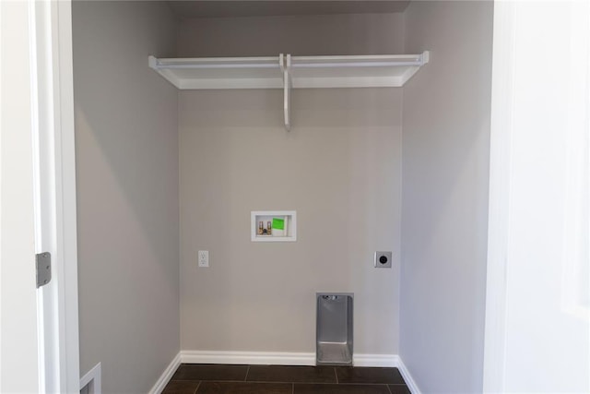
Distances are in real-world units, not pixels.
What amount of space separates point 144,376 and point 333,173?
169 cm

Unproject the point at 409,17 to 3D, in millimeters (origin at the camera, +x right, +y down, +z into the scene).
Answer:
(755, -1182, 1918)

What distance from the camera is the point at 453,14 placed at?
134 cm

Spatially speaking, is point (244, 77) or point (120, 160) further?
point (244, 77)

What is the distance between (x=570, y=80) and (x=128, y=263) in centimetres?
174

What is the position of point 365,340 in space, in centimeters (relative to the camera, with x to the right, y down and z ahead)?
(51, 104, 211)

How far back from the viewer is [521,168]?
0.57 m

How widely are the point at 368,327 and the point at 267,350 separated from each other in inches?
29.5

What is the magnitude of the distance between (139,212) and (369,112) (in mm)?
1591

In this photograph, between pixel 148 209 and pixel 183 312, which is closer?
pixel 148 209

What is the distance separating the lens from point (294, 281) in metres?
2.11

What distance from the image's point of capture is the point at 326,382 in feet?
6.29

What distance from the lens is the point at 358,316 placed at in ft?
6.89

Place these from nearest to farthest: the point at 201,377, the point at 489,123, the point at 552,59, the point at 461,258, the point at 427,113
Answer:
1. the point at 552,59
2. the point at 489,123
3. the point at 461,258
4. the point at 427,113
5. the point at 201,377

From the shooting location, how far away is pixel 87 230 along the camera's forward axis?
119 cm

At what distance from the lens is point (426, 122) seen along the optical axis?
1.65 m

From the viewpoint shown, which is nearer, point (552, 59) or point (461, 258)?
point (552, 59)

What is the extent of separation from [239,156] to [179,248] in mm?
794

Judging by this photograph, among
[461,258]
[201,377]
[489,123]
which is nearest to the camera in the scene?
[489,123]

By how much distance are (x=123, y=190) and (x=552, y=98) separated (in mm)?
1611

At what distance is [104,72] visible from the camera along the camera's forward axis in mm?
1295

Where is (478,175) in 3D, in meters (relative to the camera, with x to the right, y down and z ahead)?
(0.72, -0.08, 1.14)

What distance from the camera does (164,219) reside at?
189cm
